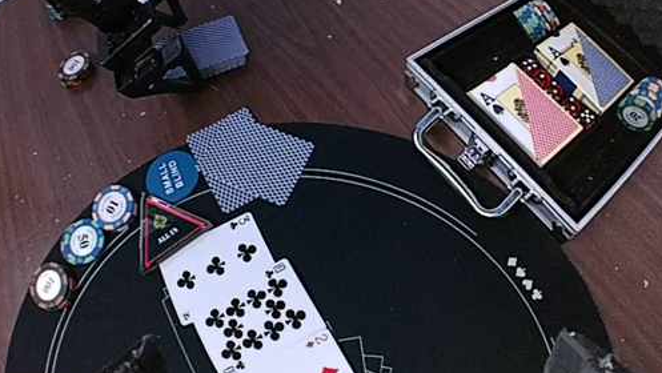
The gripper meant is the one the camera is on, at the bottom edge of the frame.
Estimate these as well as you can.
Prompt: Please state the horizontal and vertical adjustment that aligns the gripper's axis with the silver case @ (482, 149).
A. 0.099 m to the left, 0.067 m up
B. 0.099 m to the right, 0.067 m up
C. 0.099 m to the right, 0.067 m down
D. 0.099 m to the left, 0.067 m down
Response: C. 0.099 m to the right, 0.067 m down

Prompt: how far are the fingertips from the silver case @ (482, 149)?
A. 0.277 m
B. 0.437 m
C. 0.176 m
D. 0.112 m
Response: A. 0.277 m

